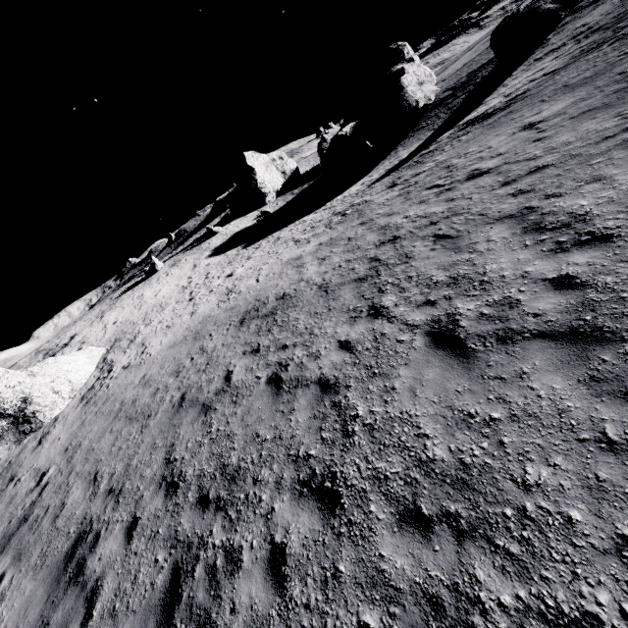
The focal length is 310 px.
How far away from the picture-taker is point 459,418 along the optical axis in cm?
421

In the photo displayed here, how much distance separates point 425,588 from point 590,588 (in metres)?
1.36

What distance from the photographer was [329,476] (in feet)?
15.5

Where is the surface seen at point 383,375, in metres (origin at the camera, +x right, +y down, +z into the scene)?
(1.25, 1.11, 5.68)

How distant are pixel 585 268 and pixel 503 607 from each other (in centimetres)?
461

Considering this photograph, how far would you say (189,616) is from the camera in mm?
4328

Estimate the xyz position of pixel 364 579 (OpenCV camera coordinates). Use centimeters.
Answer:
(56, 292, 346)

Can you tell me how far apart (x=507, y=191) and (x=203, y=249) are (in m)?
34.8

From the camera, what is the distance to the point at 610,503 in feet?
9.11

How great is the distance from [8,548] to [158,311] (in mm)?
16381

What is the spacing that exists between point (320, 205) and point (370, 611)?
33533 mm

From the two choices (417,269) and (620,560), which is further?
(417,269)

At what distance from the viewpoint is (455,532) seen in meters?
3.29

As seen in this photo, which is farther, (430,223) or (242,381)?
(430,223)

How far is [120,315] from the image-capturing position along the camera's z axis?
27047 millimetres

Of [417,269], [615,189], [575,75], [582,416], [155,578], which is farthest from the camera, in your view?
[575,75]

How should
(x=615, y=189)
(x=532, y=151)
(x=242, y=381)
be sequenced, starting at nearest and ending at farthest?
(x=615, y=189), (x=242, y=381), (x=532, y=151)

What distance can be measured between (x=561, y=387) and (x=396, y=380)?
7.43 ft

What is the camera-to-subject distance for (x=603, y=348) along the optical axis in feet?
12.4

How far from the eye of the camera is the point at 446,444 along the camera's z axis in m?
4.04

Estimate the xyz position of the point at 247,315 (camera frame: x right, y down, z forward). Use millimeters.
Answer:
(-2750, 61, 13039)

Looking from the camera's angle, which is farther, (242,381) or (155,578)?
(242,381)

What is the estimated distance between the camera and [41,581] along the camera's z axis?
22.5 feet
